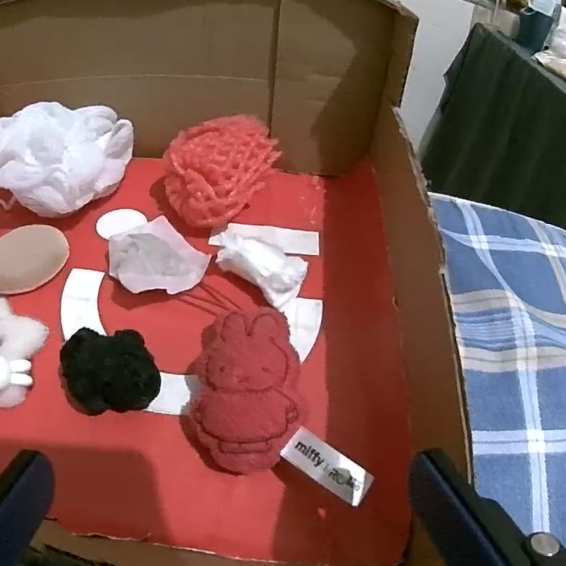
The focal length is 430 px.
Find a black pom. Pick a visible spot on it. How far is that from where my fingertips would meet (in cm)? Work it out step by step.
Where the fingertips would meet: at (232, 448), depth ≈ 12.9 cm
Black pom: at (108, 373), depth ≈ 16.5 cm
Ahead = object depth − fingertip depth = 16.5 − 12.9 = 3.6 cm
Right of the fingertips ≈ -4.9 cm
Down from the fingertips ≈ -1.9 cm
Distance = √(ahead² + right² + down²) = √(3.6² + (-4.9)² + (-1.9)²) = 6.4 cm
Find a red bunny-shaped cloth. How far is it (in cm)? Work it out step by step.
Pixel: (246, 411)
Edges: (193, 399), (296, 384)
Apparent span = √((296 − 193)² + (399 − 384)²) = 104 px
True span ≈ 4.0 cm
Depth = focal length × true span / apparent span = 430 × 4.0 / 104 = 16.5 cm
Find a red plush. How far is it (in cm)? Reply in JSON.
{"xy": [218, 163], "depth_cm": 22.5}
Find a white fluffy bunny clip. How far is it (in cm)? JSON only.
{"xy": [3, 373], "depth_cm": 17.0}
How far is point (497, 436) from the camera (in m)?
0.178
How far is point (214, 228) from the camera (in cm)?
25.7
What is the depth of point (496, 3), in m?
0.683
